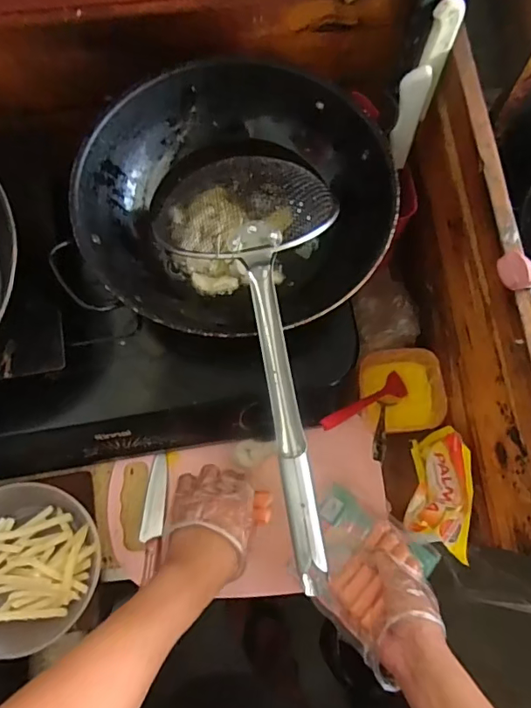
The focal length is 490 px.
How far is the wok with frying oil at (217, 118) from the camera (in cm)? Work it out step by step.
Opposite edges: (68, 197), (399, 197)
Real size: about 34.4 cm
Size in the image = 399 - 68 = 331 px
Depth = focal length * real size / size in the image = 490 * 34.4 / 331 = 50.9 cm
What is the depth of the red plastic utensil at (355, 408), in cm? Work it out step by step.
Opposite edges: (325, 430), (401, 378)
Real size: about 10.8 cm
Size in the image = sqrt((401 - 325)^2 + (430 - 378)^2) = 92 px
Depth = focal length * real size / size in the image = 490 * 10.8 / 92 = 57.5 cm
